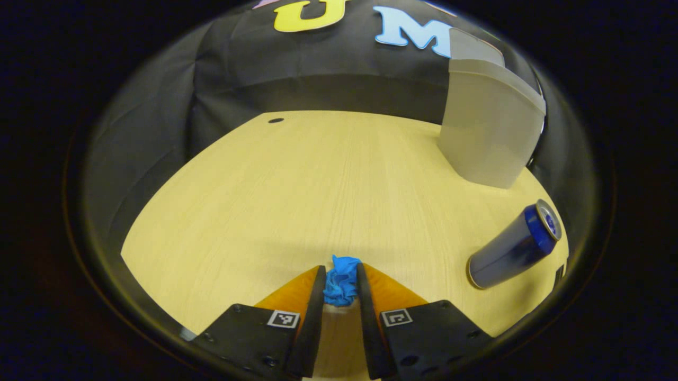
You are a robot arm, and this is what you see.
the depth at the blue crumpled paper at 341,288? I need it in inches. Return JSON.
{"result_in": 4.8}
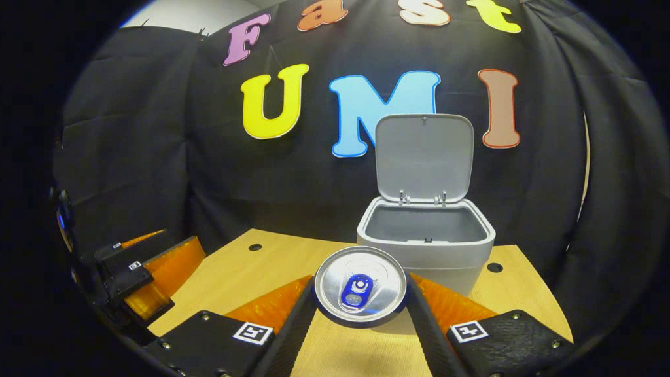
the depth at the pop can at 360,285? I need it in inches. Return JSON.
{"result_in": 4.8}
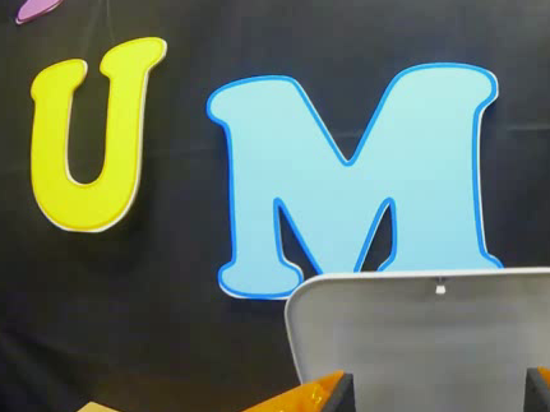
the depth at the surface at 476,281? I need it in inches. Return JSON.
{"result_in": 7.6}
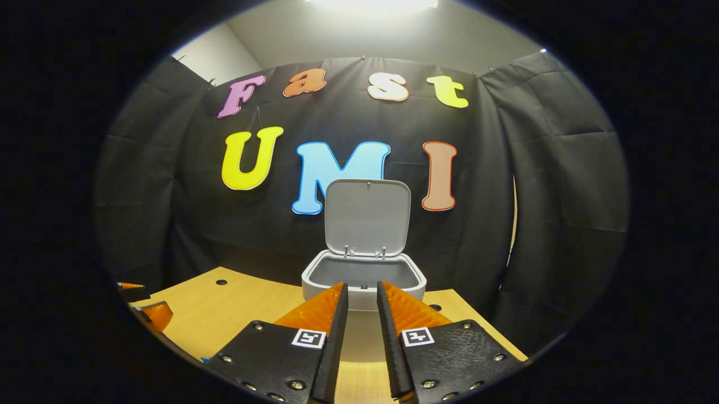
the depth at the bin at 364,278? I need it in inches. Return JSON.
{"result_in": 16.1}
